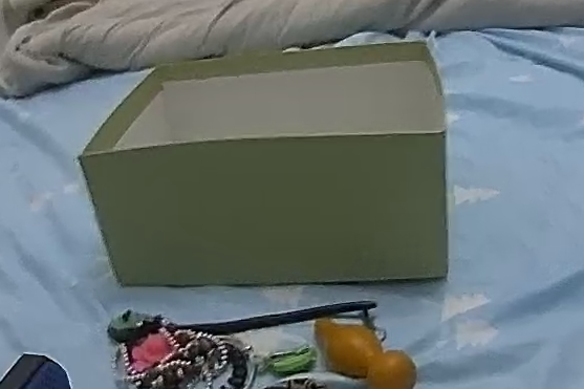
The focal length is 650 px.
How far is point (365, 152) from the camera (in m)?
0.381
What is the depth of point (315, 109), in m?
0.554
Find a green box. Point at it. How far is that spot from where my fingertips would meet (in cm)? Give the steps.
Where the fingertips would meet: at (341, 351), depth ~ 12.9 cm
Green box: at (263, 168), depth ~ 39.4 cm
Forward = object depth - fingertip depth = 39.4 - 12.9 = 26.5 cm
Right of the fingertips ~ -4.5 cm
Down from the fingertips ~ -4.0 cm
Straight-line distance = sqrt(forward**2 + right**2 + down**2) = sqrt(26.5**2 + (-4.5)**2 + (-4.0)**2) = 27.2 cm
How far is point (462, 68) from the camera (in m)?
0.741
